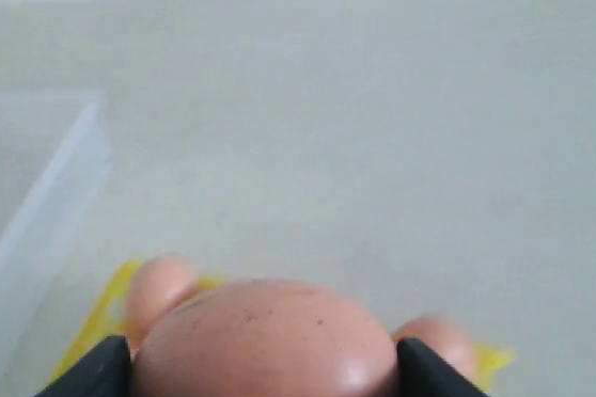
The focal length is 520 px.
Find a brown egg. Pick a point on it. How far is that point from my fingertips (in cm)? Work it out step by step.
Where the fingertips would meet: pixel (263, 374), depth ≈ 12.0 cm
Brown egg: pixel (263, 383), depth ≈ 9.3 cm
Ahead = object depth - fingertip depth = 9.3 - 12.0 = -2.7 cm
Right of the fingertips ≈ 0.0 cm
Down from the fingertips ≈ -0.6 cm
Straight-line distance = sqrt(ahead^2 + right^2 + down^2) = sqrt((-2.7)^2 + 0.0^2 + (-0.6)^2) = 2.8 cm
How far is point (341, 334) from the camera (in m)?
0.101
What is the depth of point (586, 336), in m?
0.291
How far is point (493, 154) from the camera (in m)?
0.369
